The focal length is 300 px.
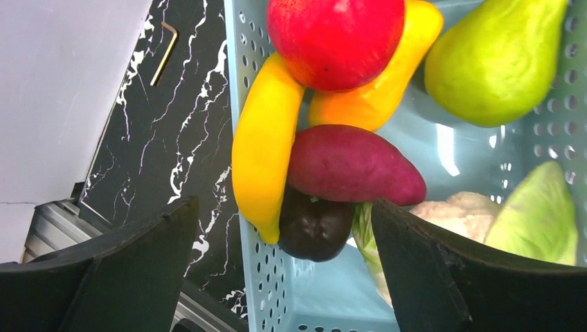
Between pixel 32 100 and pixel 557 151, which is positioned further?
pixel 32 100

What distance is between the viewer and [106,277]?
75 mm

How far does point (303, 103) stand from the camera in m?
0.237

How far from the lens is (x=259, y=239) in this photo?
22.1cm

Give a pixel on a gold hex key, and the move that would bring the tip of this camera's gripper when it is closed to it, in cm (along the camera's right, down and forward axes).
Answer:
(167, 52), offset (-11.9, -13.5, 15.0)

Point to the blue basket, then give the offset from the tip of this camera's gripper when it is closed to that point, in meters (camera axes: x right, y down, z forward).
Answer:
(249,277), offset (-0.024, 0.057, 0.057)

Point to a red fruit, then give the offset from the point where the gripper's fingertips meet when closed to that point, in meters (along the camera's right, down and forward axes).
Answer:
[332,34], offset (0.024, -0.084, -0.002)

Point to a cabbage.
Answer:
[540,214]

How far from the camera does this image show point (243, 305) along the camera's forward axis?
0.308 m

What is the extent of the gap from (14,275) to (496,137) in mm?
277

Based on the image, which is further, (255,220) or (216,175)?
(216,175)

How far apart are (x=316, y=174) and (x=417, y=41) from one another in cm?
10.8

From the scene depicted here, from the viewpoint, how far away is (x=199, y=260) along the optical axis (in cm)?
31.7

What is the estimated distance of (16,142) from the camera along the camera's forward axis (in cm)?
29.5

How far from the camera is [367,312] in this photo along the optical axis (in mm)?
268

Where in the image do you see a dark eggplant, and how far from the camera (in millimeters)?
(315,228), 217 millimeters

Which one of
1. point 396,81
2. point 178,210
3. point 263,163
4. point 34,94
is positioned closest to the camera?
point 178,210

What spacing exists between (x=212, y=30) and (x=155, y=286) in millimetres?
254

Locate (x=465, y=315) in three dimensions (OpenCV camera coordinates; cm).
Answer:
(4.3, 3.6, 7.2)

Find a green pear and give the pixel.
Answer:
[495, 59]

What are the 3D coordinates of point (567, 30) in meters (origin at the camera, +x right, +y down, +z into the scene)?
(0.160, -0.079, 0.169)

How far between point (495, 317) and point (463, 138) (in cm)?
20.4

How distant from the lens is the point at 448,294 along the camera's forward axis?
3.14 inches
